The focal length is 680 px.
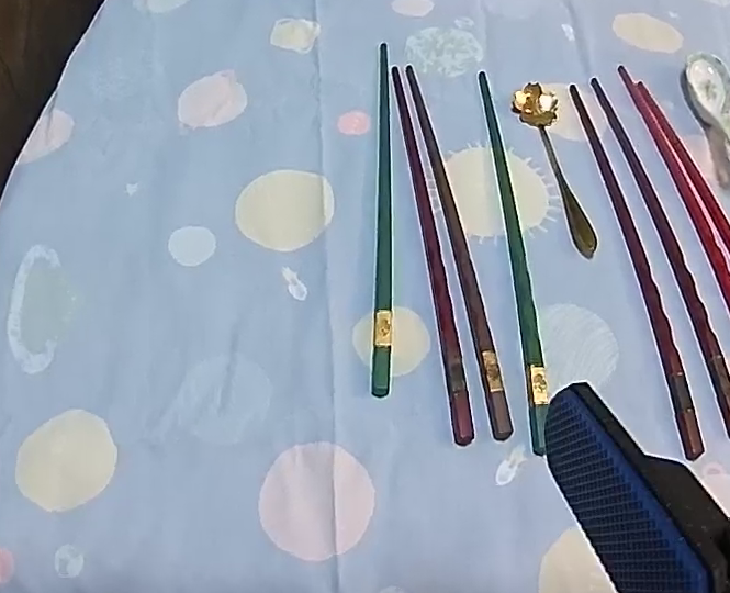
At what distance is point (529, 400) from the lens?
0.937 ft

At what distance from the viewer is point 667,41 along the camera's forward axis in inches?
16.90

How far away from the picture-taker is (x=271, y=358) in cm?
29.5

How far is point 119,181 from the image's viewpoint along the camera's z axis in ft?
1.150

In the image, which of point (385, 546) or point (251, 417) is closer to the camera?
point (385, 546)

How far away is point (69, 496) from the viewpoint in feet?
0.835

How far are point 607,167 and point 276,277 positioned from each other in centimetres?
19.3

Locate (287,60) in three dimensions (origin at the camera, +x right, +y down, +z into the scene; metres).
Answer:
(-0.048, -0.149, 0.407)

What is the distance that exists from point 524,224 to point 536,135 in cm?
6.8

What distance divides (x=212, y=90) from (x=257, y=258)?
0.132 meters

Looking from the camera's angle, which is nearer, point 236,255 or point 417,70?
point 236,255

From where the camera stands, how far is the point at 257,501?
0.850ft

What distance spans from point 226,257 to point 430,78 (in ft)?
0.574

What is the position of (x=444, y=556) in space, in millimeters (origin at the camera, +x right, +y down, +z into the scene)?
(33, 101, 249)

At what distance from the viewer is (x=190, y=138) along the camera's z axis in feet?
1.209

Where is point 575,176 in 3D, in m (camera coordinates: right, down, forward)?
(0.118, -0.063, 0.358)

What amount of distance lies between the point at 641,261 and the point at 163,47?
1.076ft

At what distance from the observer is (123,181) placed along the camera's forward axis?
350 mm

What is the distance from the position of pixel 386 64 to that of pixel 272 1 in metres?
0.110

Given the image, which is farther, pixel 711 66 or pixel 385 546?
pixel 711 66

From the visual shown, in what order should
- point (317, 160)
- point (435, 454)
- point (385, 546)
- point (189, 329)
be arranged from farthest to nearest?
point (317, 160), point (189, 329), point (435, 454), point (385, 546)

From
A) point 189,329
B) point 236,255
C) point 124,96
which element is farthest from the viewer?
point 124,96

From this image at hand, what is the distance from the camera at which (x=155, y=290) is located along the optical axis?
1.024 ft
